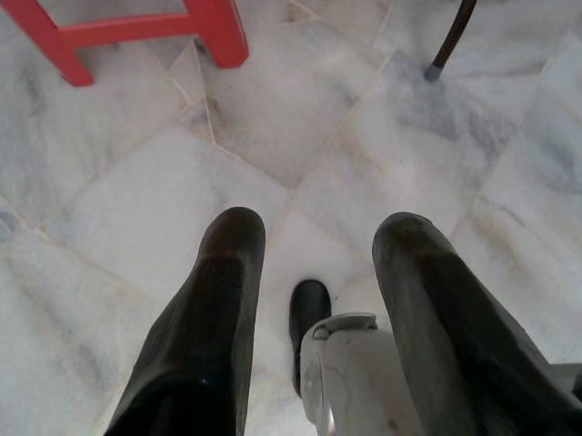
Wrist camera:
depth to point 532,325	634 millimetres
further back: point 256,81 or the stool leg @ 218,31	point 256,81
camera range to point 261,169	663 millimetres
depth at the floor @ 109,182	659 millimetres
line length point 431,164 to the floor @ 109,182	579 millimetres
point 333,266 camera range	643 millimetres
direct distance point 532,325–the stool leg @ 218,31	722 millimetres
